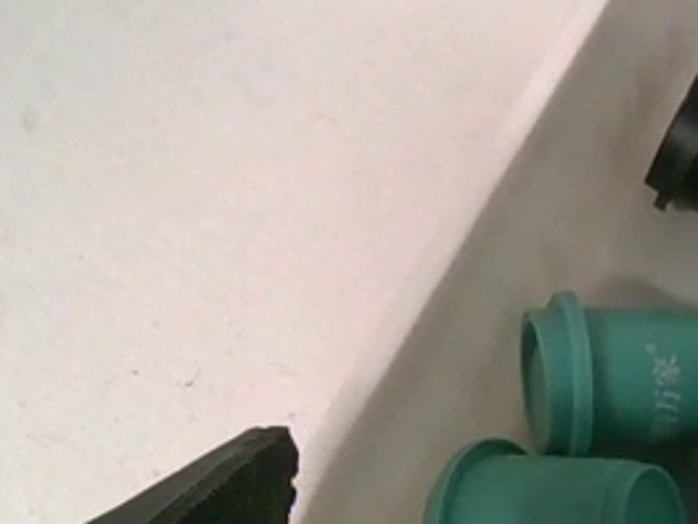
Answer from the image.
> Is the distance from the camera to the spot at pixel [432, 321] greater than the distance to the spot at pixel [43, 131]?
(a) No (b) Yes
(a) No
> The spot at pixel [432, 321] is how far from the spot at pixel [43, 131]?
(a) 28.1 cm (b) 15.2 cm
(b) 15.2 cm
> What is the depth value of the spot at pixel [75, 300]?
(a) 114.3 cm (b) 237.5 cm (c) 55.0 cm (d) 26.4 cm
(d) 26.4 cm
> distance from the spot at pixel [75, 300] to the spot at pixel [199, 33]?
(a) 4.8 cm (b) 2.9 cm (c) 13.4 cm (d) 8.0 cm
(d) 8.0 cm
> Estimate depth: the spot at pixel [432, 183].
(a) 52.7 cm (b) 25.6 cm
(b) 25.6 cm
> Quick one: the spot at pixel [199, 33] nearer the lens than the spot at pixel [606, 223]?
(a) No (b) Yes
(a) No
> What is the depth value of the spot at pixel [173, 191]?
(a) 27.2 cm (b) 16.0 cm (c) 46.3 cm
(a) 27.2 cm
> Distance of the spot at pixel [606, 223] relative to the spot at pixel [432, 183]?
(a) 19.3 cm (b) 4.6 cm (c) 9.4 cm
(b) 4.6 cm
